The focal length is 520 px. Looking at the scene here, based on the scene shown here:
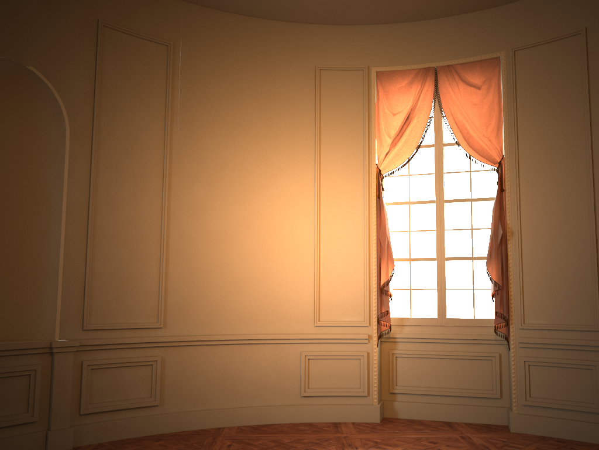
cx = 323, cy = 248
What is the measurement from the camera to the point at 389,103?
5634mm

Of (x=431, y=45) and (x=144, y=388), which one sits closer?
(x=144, y=388)

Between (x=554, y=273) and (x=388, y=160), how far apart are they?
200 cm

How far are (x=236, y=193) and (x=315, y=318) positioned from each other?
5.02 ft

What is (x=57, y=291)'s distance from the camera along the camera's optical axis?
4.36m

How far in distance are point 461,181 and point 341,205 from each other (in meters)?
1.30

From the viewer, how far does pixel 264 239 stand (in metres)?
5.39

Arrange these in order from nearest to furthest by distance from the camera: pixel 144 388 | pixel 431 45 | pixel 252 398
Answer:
pixel 144 388
pixel 252 398
pixel 431 45

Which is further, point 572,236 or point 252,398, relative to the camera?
point 252,398

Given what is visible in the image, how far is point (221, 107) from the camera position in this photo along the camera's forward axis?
5374mm

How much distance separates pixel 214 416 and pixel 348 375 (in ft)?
4.56

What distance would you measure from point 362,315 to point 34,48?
383 centimetres

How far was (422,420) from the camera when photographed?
5.38m

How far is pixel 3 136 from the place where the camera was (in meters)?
4.49

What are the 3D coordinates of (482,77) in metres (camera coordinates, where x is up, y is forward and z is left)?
(1.78, 5.40, -1.65)

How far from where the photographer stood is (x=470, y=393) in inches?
209

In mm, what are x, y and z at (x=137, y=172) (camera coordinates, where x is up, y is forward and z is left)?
(719, 4891, 1756)

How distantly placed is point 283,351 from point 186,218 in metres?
1.66

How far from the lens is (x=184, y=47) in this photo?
5.25 metres

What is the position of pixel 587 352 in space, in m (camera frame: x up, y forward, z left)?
(-0.92, 4.64, -2.36)

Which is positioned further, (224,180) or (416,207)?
(416,207)

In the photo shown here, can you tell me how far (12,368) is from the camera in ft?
13.2

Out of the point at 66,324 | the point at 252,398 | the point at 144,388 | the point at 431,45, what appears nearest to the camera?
the point at 66,324
